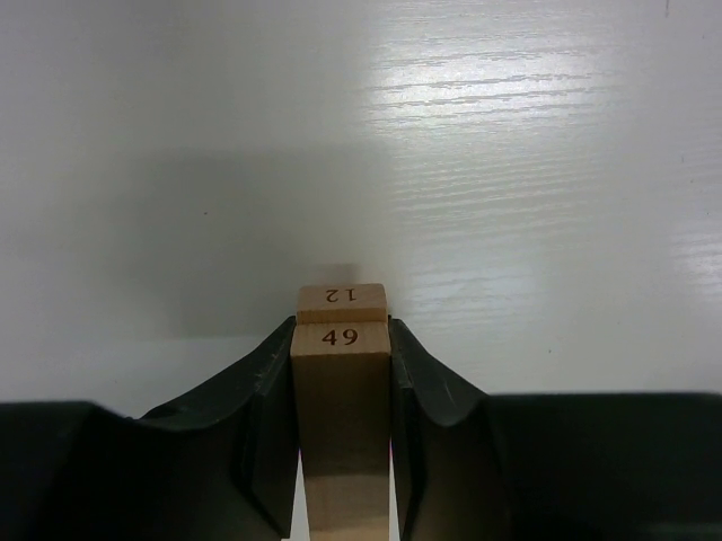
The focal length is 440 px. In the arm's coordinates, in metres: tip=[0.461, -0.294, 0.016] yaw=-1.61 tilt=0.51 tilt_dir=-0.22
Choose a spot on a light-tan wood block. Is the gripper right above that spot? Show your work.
Light-tan wood block: pixel (357, 303)
Where the gripper would land: (345, 326)
Offset right in the picture ~ 0.002 m
Offset up in the picture ~ 0.018 m
Picture right, in the arm's axes = (cos(yaw), sin(yaw)) = (cos(-1.61), sin(-1.61)) = (-0.039, -0.999)
Picture up, in the arm's axes = (-sin(yaw), cos(yaw)) = (0.999, -0.039)
Move = offset right * picture right + offset up * picture up = 0.002 * (-0.039, -0.999) + 0.018 * (0.999, -0.039) = (0.018, -0.003) m
Target = tip + move = (0.461, -0.294) + (0.018, -0.003) = (0.479, -0.297) m
Distance to move = sqrt(0.018**2 + (-0.003)**2) = 0.018 m
Lined up (within 0.02 m)? 0.018 < 0.02, so yes
